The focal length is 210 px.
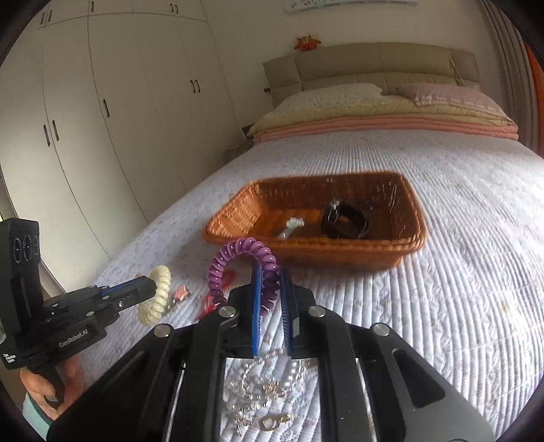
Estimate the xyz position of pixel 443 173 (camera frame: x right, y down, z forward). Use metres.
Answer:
(0.422, -0.116, 0.377)

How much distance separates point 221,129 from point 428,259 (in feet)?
6.318

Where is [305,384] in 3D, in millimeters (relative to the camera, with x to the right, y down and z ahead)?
(30, 143, 141)

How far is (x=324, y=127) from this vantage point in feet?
3.304

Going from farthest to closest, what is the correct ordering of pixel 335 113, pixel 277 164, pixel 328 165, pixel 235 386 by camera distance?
pixel 335 113 > pixel 277 164 > pixel 328 165 > pixel 235 386

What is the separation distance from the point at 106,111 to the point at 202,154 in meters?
0.879

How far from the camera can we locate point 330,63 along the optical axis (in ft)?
3.992

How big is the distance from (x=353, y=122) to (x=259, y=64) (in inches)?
48.55

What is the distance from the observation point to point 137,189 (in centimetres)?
110.1

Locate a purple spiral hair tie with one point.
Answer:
(235, 258)

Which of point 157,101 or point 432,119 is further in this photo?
point 157,101

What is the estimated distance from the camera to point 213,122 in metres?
1.679

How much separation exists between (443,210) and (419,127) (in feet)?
2.695

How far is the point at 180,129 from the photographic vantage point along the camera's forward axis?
1.368 m

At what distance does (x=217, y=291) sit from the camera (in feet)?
0.416

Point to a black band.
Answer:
(343,221)

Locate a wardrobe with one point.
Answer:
(102, 119)

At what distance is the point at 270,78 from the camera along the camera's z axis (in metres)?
1.475

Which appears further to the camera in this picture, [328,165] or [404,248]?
[328,165]

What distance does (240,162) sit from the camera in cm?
85.0

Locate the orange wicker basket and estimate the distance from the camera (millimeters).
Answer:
(411,218), 201 millimeters
